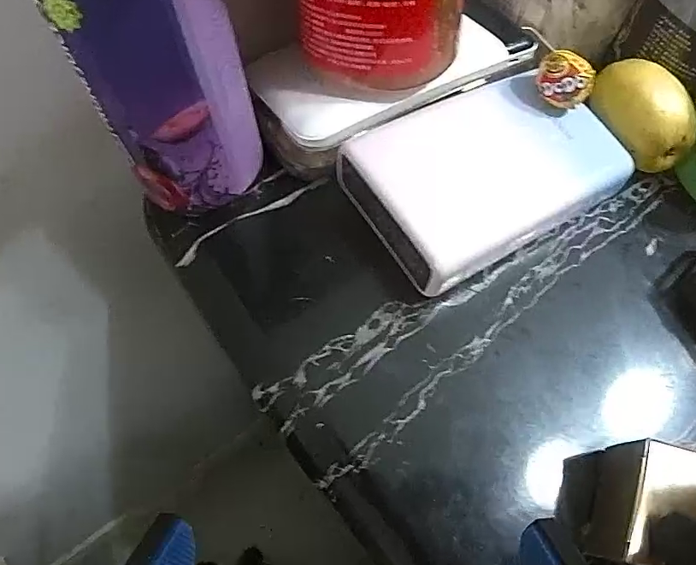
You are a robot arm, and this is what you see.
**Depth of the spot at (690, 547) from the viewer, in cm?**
13.2 cm

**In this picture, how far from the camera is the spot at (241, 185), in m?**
0.218 m

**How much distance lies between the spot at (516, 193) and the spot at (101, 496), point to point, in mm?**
619 mm

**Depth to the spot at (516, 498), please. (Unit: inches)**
7.1 in

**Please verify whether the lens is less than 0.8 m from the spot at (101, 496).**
Yes

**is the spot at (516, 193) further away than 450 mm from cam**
No

